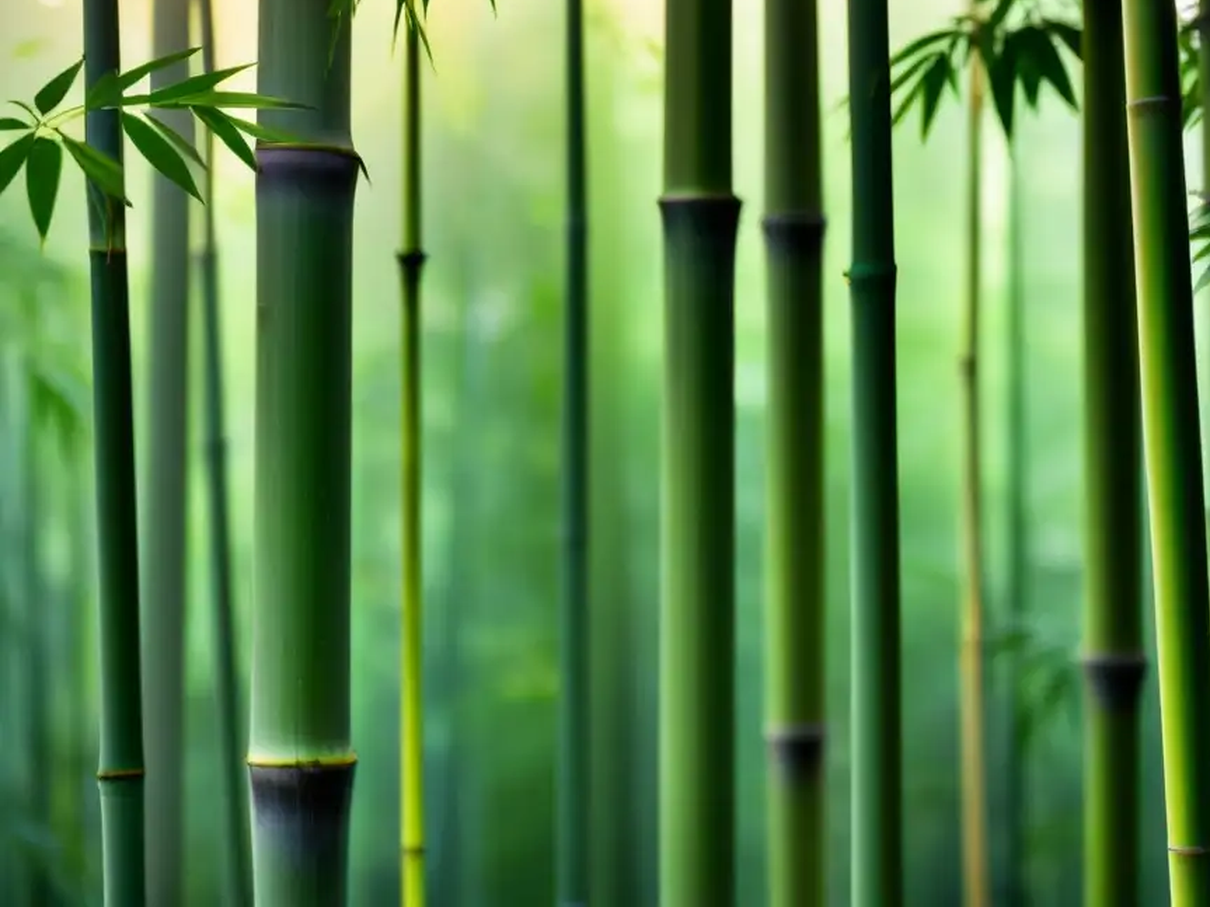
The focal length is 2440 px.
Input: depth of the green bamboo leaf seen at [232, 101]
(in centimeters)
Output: about 221 centimeters
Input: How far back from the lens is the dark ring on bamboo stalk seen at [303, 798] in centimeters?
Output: about 225 centimeters
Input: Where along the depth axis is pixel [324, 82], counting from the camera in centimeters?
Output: about 225 centimeters
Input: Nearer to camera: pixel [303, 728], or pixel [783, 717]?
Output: pixel [303, 728]
